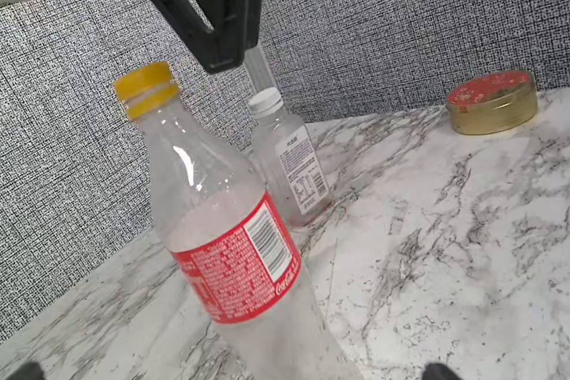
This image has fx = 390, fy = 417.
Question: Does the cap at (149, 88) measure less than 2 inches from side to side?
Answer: Yes.

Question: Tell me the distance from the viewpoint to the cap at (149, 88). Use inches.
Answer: 7.4 inches, roughly.

